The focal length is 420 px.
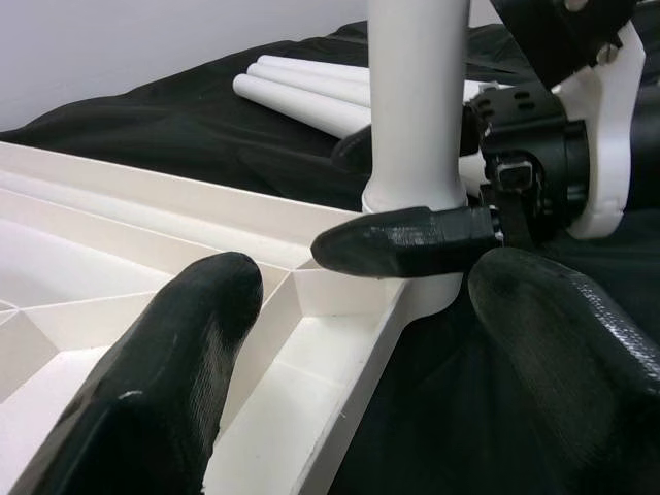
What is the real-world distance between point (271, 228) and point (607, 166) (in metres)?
0.170

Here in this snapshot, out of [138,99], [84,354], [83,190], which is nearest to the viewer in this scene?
[84,354]

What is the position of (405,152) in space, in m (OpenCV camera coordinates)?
(0.025, -0.036, 0.156)

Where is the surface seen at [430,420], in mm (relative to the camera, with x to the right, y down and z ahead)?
(41, 78, 188)

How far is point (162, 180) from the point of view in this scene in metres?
0.276

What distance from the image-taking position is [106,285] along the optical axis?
24.9 cm

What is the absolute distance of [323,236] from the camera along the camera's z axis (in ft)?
0.561

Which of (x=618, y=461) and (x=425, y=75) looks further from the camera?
(x=425, y=75)

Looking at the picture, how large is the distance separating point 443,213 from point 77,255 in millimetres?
253

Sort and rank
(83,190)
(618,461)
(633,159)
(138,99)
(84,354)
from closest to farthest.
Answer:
(618,461) → (633,159) → (84,354) → (83,190) → (138,99)

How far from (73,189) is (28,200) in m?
0.041

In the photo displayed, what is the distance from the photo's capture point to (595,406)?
6.3 cm

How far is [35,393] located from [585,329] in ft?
0.781

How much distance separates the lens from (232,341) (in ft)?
0.273

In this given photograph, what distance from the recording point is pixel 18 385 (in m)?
0.203

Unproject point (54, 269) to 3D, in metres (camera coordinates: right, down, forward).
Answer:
(-0.189, 0.015, 0.270)

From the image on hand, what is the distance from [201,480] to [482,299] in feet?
0.228

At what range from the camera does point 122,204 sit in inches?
12.20

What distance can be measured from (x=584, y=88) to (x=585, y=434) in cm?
10.6

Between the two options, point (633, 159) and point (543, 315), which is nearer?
point (543, 315)

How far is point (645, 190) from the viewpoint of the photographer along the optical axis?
139mm

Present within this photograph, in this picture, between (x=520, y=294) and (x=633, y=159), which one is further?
(x=633, y=159)

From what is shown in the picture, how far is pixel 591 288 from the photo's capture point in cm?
7.4
